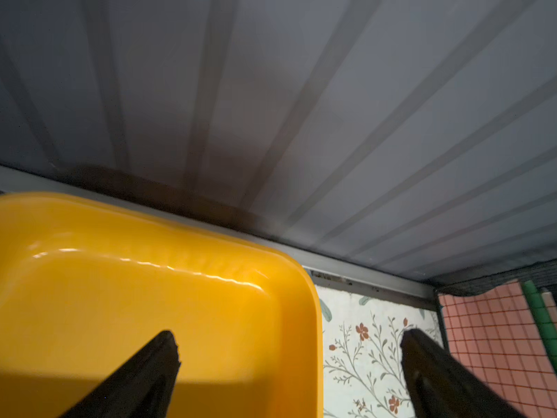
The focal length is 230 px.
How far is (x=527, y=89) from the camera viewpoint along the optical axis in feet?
0.405

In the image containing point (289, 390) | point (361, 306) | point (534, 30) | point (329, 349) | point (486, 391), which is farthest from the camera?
point (361, 306)

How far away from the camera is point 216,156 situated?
194 mm

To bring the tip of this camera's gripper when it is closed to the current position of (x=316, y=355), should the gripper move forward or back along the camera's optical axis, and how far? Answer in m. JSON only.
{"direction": "forward", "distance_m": 0.090}

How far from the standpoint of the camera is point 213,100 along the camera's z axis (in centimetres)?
15.1

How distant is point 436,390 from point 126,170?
0.256 meters

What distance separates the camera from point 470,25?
104 millimetres

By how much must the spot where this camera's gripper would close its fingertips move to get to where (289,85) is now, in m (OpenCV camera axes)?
(0.003, -0.118, 0.042)

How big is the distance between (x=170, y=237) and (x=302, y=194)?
12.1 centimetres

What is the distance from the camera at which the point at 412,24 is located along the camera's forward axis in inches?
4.19

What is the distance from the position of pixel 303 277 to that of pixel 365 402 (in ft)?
0.529

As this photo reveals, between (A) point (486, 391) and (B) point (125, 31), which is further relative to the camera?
(B) point (125, 31)

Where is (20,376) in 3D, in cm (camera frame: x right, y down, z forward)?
(-17.3, 10.5, 16.4)

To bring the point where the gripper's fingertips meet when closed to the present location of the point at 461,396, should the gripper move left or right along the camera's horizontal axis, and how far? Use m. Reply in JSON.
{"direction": "right", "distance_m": 0.046}

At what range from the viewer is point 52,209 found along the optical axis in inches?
6.72

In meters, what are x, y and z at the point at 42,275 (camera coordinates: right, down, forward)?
(-0.184, 0.049, 0.190)

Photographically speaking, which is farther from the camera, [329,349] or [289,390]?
[329,349]

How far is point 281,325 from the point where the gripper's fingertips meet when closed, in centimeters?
15.5

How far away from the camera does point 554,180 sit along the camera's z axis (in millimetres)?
176

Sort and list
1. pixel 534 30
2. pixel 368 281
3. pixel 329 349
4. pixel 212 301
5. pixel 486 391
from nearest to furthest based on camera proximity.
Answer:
pixel 486 391 → pixel 534 30 → pixel 212 301 → pixel 329 349 → pixel 368 281

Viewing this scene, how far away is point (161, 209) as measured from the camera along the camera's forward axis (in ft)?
0.899

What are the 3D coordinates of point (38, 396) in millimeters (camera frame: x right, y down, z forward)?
(-160, 118, 163)

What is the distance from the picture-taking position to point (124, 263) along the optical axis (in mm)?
214

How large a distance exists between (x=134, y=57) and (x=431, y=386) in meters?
0.195

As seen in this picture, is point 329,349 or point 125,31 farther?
point 329,349

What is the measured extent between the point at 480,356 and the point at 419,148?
300 mm

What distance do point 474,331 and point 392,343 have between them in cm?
12.0
